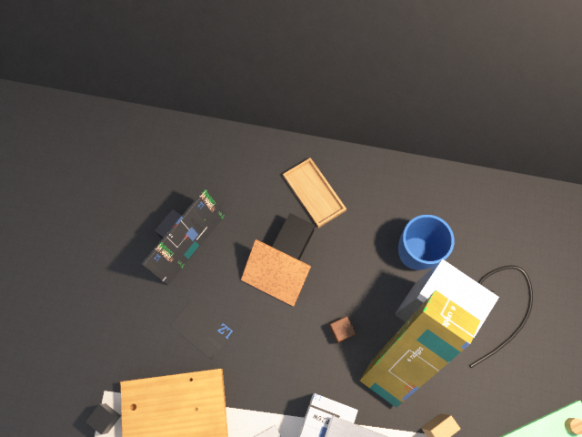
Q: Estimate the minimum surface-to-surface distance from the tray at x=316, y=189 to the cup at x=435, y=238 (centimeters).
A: 10
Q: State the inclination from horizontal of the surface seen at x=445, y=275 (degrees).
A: 0
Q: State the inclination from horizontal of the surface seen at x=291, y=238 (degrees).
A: 0
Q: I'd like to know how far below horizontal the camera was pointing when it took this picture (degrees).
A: 73
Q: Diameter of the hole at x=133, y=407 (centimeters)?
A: 1
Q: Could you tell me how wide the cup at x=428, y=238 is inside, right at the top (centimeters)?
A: 7
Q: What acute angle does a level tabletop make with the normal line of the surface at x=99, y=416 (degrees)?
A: 90
